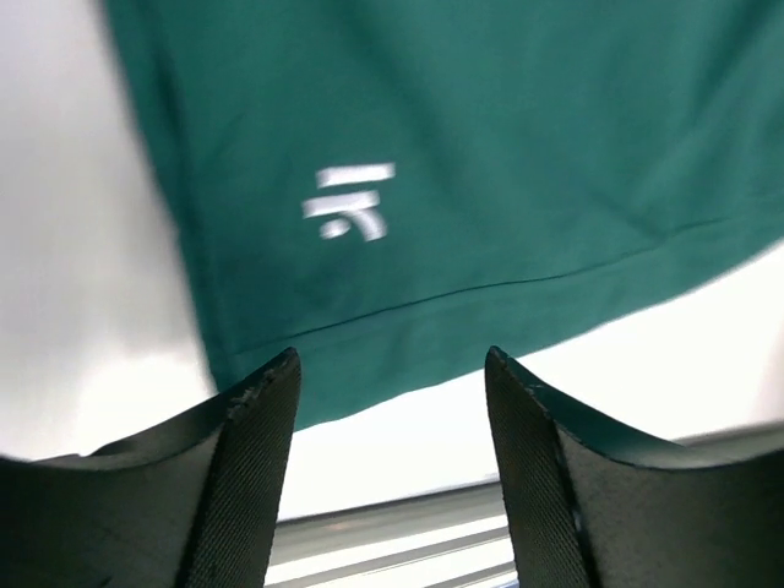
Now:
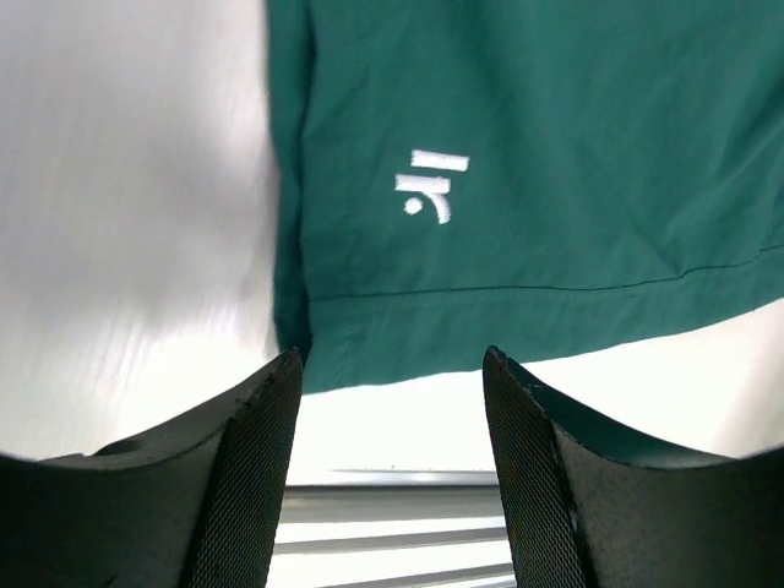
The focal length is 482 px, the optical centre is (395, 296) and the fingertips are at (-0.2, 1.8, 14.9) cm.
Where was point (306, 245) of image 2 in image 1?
[218, 296]
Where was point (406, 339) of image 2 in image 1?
[357, 368]
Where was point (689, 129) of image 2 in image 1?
[644, 82]
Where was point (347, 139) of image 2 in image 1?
[240, 174]
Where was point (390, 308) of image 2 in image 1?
[331, 341]
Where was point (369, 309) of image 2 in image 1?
[305, 347]
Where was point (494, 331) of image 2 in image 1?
[458, 338]
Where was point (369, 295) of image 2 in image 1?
[301, 334]
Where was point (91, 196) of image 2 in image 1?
out of view
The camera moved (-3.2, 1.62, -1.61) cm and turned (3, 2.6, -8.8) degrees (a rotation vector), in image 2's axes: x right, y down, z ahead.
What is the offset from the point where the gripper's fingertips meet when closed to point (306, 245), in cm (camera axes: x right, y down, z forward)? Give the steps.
Match in image 1: (218, 296)
Lens distortion: small
With the camera's turn undone = (218, 296) rotated by (-3, -2.6, 8.8) degrees = (193, 292)
Shift in x = 193 - 306 = -113 px
Pixels from centre = 193 - 395 = -202 px
Depth = (focal length × move right - pixels from centre × move ahead) / shift = (482 × (-3.2) - (-202) × (-1.61)) / (-113) = (-1542.4 - 325.22) / (-113) = -1867.62 / (-113) = 16.5 cm
Right of the camera = (x - centre x) × depth / focal length = (306 - 395) × 16.5 / 482 = -3.0 cm
Down from the camera = (y - centre y) × depth / focal length = (245 - 296) × 16.5 / 482 = -1.7 cm
From the fingertips = (right, down, depth) - fingertips = (-3.0, -1.7, 16.5) - (-0.2, 1.8, 14.9) = (-2.8, -3.5, 1.6) cm
Between the fingers? no
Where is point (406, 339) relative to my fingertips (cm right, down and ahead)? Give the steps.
Match in image 1: (357, 368)
Lens distortion: small
With the camera's turn undone = (357, 368) rotated by (-3, -2.6, 8.8) degrees = (322, 386)
Shift in x = 322 - 406 = -84 px
Pixels from centre = 322 - 395 = -73 px
Depth = (focal length × move right - pixels from centre × move ahead) / shift = (482 × (-3.2) - (-73) × (-1.61)) / (-84) = (-1542.4 - 117.53) / (-84) = -1659.93 / (-84) = 19.8 cm
Right of the camera = (x - centre x) × depth / focal length = (406 - 395) × 19.8 / 482 = 0.5 cm
Down from the camera = (y - centre y) × depth / focal length = (339 - 296) × 19.8 / 482 = 1.8 cm
From the fingertips = (right, down, depth) - fingertips = (0.5, 1.8, 19.8) - (-0.2, 1.8, 14.9) = (0.7, 0.0, 4.9) cm
Between the fingers? no
